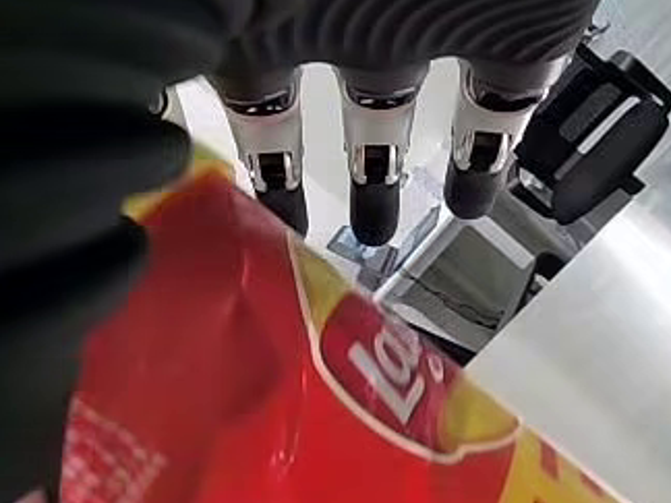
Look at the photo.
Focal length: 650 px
Check which of the spot at (179, 164) and the spot at (446, 367) is farther from the camera.
the spot at (446, 367)
Check which of the spot at (514, 106) and the spot at (195, 402) is farther from the camera.
the spot at (514, 106)
If you stretched a string from the spot at (195, 402) straight to the spot at (514, 106), how long would it be?
8.8 centimeters
What distance is the spot at (444, 34) from the camera at?
9.2 centimeters
What distance separates the spot at (355, 369) from the camera?
10.2 centimeters
Under 5.6 centimeters from the camera, the spot at (477, 13)? Write 1 for yes and 0 for no.
0
Please estimate how far the spot at (444, 34) lies from the spot at (477, 13).
0.7 centimeters
Determine the distance from the spot at (446, 367) to the spot at (179, 164).
6.7 centimeters
